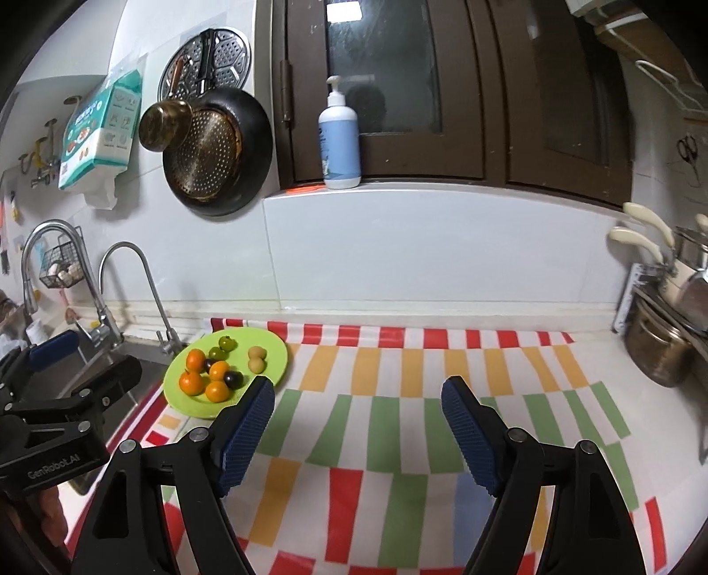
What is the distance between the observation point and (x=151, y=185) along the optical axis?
1.302 feet

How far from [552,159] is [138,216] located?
0.853 metres

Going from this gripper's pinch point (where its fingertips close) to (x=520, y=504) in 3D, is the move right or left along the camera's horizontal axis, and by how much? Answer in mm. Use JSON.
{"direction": "right", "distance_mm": 39}

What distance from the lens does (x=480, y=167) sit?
398mm

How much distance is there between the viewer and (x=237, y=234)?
43.8 centimetres

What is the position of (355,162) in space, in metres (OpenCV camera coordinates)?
(-0.005, -0.219, 0.380)

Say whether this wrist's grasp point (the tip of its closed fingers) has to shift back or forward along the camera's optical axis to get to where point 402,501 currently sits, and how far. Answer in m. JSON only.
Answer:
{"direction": "forward", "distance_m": 0.090}

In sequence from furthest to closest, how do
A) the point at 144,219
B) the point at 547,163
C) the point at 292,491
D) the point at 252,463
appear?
the point at 144,219 → the point at 547,163 → the point at 252,463 → the point at 292,491

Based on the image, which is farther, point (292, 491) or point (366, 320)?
point (366, 320)

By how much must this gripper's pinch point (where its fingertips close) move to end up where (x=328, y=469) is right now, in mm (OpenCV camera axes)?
(-33, 145, 130)

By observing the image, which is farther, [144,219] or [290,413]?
[144,219]

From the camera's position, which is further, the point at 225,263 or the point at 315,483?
the point at 225,263

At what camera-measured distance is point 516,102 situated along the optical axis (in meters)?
0.322

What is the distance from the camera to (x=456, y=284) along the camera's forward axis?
0.438 meters

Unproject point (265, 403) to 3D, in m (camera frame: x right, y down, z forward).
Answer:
(-0.039, 0.042, 0.106)

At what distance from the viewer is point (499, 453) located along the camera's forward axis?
2.59 inches

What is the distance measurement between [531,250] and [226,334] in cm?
57.2

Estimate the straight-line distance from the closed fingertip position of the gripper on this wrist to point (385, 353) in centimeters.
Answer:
31.4

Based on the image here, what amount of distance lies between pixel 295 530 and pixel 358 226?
41.0 cm

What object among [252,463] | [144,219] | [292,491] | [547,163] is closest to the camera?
[292,491]

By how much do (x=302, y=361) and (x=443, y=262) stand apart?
279mm

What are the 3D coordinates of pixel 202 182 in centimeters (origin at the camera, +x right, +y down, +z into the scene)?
(-24.8, -19.6, 35.4)

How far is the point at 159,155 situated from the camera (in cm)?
36.7

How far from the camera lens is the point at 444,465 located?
0.252m

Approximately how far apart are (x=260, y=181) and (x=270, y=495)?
426 millimetres

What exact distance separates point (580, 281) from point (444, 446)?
1.343 feet

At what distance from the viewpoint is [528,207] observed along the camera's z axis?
356mm
